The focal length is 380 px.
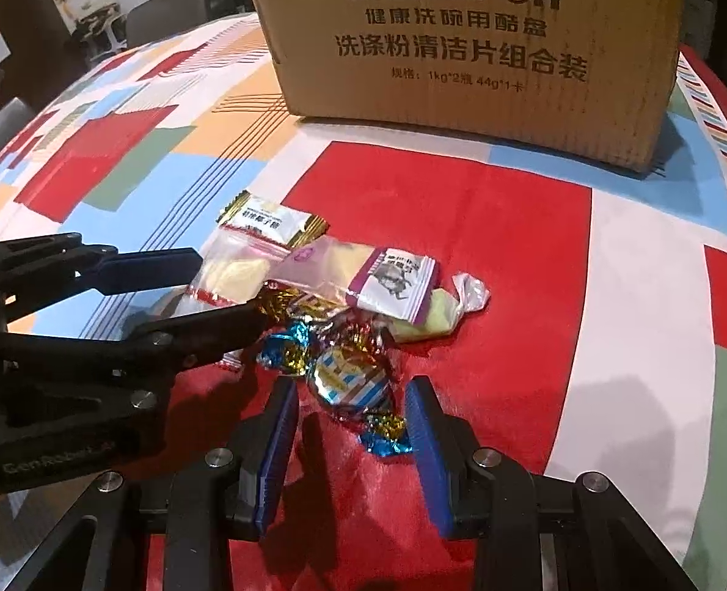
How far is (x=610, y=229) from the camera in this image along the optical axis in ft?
0.491

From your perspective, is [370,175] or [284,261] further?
[370,175]

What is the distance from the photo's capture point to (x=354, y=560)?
100mm

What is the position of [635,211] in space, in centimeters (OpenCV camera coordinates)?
(13.9, -4.2, 15.2)

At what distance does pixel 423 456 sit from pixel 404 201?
12.4cm

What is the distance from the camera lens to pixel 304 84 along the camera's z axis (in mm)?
207

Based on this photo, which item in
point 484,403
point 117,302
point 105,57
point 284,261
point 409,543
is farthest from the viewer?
point 105,57

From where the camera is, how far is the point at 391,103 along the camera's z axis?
0.198 m

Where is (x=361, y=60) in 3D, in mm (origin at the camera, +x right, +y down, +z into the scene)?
(0, -129, 179)

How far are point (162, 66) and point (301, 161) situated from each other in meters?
0.454

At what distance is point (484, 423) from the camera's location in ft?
0.388

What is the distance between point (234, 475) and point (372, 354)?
0.065 metres

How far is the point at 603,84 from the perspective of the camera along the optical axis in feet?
0.426

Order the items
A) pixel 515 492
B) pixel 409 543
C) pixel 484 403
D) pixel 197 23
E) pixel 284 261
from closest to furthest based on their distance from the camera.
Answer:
1. pixel 515 492
2. pixel 409 543
3. pixel 484 403
4. pixel 284 261
5. pixel 197 23

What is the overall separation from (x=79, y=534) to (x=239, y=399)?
9.1 cm

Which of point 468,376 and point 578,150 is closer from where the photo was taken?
point 468,376

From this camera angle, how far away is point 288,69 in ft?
0.657

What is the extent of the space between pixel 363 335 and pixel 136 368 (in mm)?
75

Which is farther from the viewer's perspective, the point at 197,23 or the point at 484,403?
the point at 197,23

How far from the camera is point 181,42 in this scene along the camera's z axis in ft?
1.744

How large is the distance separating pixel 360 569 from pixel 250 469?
0.060 metres

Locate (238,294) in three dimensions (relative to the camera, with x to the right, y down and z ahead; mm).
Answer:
(-53, 0, 155)

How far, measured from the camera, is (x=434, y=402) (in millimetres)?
103
